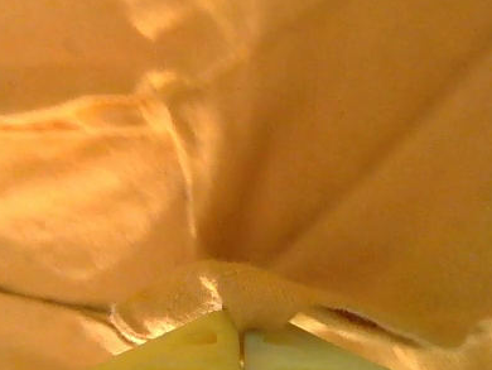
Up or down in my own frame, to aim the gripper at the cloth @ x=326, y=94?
Move the gripper up.
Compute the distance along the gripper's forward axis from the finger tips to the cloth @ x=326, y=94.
Close to 4.2 centimetres.
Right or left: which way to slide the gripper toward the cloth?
It's right for the cloth.
